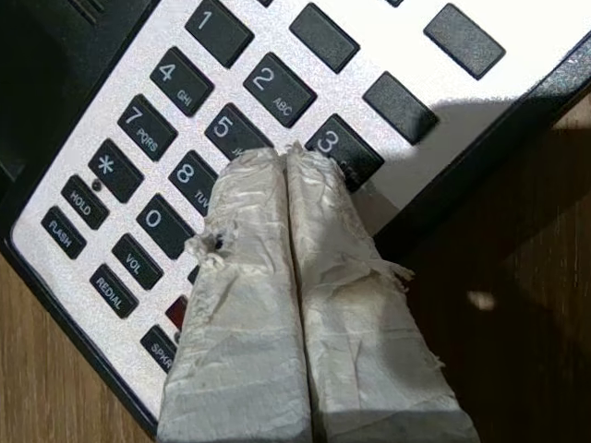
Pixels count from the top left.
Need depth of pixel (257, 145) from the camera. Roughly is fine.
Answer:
approximately 13 centimetres
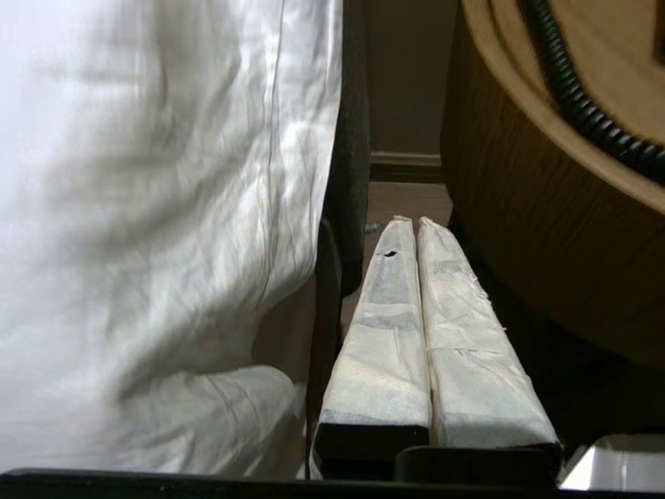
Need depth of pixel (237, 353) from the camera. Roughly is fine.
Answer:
approximately 25 centimetres
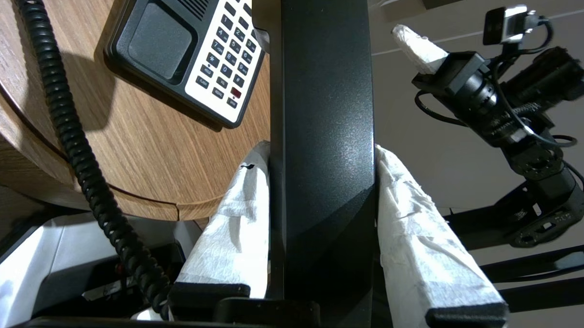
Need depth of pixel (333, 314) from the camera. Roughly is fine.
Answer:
approximately 9 centimetres
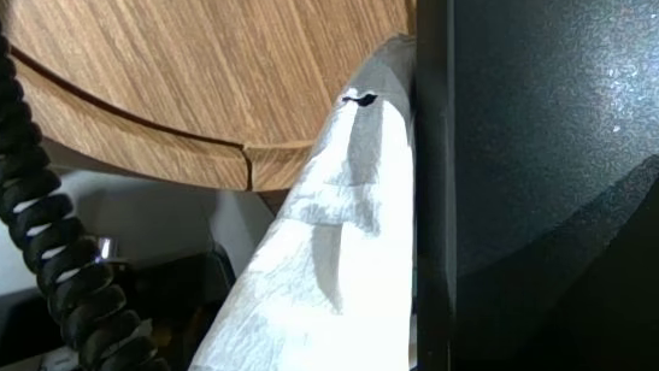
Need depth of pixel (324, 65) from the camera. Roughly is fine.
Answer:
approximately 37 centimetres
